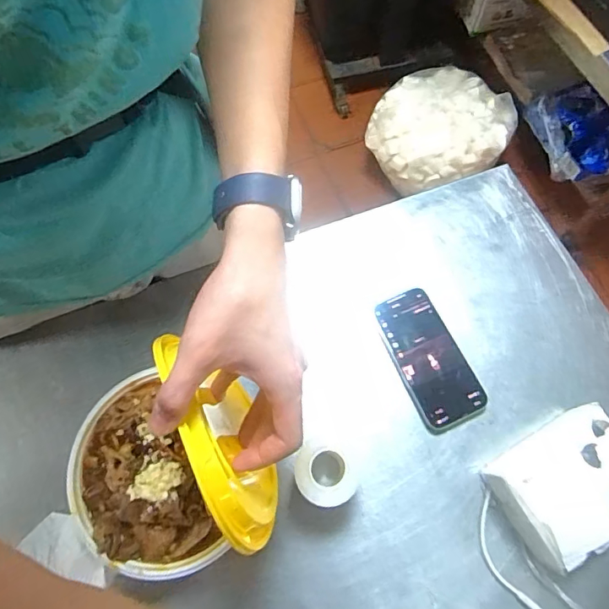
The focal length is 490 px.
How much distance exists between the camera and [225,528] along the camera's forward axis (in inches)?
12.03

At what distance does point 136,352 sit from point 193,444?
278 mm

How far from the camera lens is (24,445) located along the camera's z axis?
50.4cm

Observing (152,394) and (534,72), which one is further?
(534,72)

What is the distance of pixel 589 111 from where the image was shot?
131.1 centimetres

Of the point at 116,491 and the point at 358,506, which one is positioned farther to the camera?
the point at 358,506

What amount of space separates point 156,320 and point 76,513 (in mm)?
200

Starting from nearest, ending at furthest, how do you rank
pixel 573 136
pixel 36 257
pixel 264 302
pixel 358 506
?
pixel 264 302, pixel 36 257, pixel 358 506, pixel 573 136

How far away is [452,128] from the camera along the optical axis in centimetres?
133.3

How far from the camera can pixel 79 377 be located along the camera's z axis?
534mm

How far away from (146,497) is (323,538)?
0.562ft

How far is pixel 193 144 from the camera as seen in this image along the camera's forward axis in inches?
16.49

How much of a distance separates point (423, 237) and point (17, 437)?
493 mm

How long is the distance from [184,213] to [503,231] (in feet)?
1.263

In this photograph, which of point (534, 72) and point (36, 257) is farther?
point (534, 72)

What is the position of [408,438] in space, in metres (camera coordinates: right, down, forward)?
(0.107, 0.136, 0.517)

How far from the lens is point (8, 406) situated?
52.5 centimetres

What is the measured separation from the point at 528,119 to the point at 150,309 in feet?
4.357

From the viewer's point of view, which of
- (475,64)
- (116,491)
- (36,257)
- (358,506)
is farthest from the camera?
(475,64)

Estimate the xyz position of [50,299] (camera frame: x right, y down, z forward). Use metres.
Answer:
(-0.237, -0.007, 0.459)

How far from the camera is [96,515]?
0.441 meters

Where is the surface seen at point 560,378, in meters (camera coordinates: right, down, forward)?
(0.273, 0.077, 0.526)

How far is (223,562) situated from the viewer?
1.535ft
